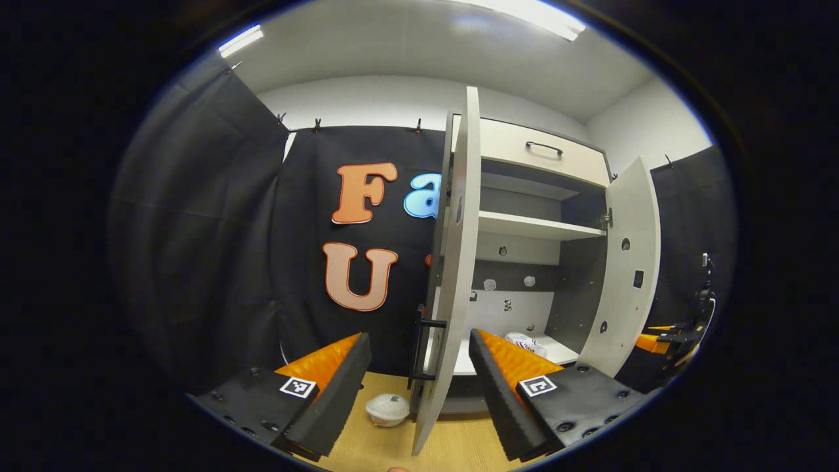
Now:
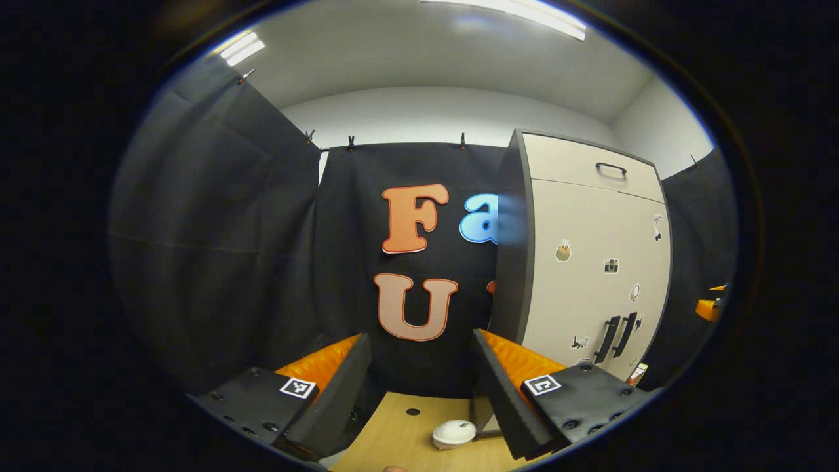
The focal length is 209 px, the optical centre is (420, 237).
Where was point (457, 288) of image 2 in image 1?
[396, 259]
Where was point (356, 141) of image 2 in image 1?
[322, 124]
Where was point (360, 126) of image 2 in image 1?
[328, 110]
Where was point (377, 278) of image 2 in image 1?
[326, 246]
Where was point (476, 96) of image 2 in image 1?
[446, 86]
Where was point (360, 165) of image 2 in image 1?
[323, 145]
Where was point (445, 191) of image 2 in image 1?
[394, 170]
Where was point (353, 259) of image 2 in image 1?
[306, 230]
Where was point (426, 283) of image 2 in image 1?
[368, 253]
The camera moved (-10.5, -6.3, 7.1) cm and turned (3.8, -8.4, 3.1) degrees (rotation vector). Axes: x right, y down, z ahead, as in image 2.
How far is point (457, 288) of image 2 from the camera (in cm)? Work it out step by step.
Same point in image 1: (396, 259)
Lens distortion: too large to triangulate
Depth by eye ≈ 77.3 cm
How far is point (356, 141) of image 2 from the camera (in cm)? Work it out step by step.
Same point in image 1: (322, 124)
Lens distortion: too large to triangulate
Depth by eye ≈ 106.7 cm
